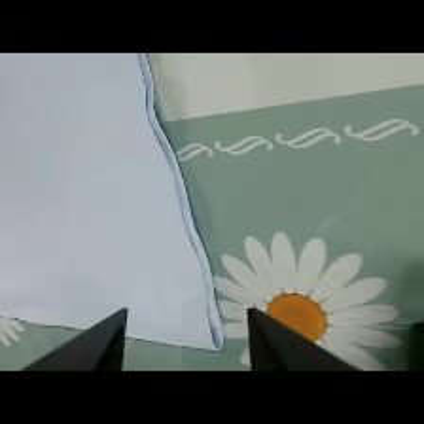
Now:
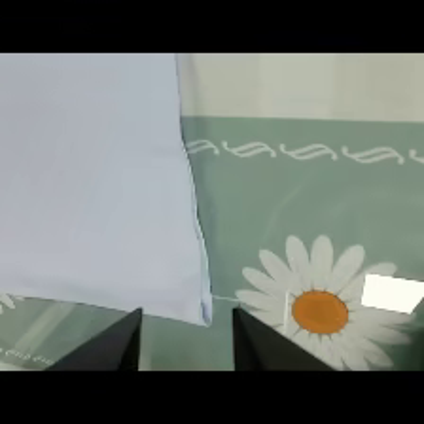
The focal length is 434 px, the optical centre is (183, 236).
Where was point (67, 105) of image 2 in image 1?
[20, 133]
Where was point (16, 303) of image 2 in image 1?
[19, 335]
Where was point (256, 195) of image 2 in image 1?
[204, 198]
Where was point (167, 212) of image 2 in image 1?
[127, 227]
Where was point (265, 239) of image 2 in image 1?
[224, 243]
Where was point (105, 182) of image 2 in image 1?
[67, 204]
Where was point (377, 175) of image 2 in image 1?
[317, 158]
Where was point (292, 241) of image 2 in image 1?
[250, 242]
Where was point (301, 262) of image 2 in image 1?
[264, 263]
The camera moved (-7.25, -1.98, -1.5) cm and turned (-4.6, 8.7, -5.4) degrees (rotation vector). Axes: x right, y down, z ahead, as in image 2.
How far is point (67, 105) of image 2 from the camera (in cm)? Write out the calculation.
Same point in image 1: (20, 133)
Lens distortion: small
Corrected for the turn = (20, 133) rotated by (4.6, -8.7, 5.4) degrees = (-52, 67)
Parallax in x = -52 - 67 = -119 px
Pixels from centre = -52 - 183 = -235 px
Depth = (focal length × move right - pixels from centre × move ahead) / parallax = (434 × (-7.25) - (-235) × (-1.5)) / (-119) = (-3146.5 - 352.5) / (-119) = -3499 / (-119) = 29.4 cm
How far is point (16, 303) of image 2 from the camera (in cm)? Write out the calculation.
Same point in image 1: (19, 335)
Lens distortion: small
Corrected for the turn = (19, 335) rotated by (4.6, -8.7, 5.4) degrees = (-66, 285)
Parallax in x = -66 - 16 = -82 px
Pixels from centre = -66 - 183 = -249 px
Depth = (focal length × move right - pixels from centre × move ahead) / parallax = (434 × (-7.25) - (-249) × (-1.5)) / (-82) = (-3146.5 - 373.5) / (-82) = -3520 / (-82) = 42.9 cm
